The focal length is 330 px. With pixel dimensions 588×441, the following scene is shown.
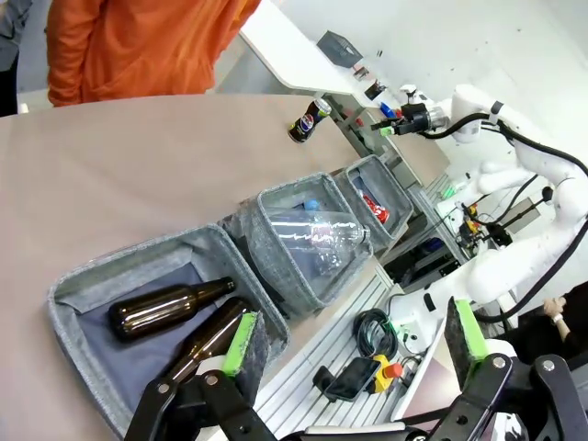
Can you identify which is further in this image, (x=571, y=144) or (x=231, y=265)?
(x=571, y=144)

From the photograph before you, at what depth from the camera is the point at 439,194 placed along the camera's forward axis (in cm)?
209.0

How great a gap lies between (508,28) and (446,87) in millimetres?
1004

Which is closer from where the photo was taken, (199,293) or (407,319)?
(199,293)

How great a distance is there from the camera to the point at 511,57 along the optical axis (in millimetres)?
2518

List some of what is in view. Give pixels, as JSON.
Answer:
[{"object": "basket", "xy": [360, 172]}]

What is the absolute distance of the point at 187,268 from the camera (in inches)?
19.46

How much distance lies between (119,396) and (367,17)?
11.359 ft

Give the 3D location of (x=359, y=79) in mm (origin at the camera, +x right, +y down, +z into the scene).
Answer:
(432, -957, 2015)

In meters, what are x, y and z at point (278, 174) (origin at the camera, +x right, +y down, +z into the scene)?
(-0.037, -0.128, 0.823)

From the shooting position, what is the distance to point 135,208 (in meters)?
0.506

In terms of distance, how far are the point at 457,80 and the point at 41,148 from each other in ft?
11.191

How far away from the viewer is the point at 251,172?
75.4 centimetres

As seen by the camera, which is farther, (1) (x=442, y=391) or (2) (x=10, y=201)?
(1) (x=442, y=391)

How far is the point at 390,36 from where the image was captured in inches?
113.11

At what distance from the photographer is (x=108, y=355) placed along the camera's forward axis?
35.7cm

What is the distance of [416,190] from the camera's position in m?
1.839

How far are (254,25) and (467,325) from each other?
1.436 metres
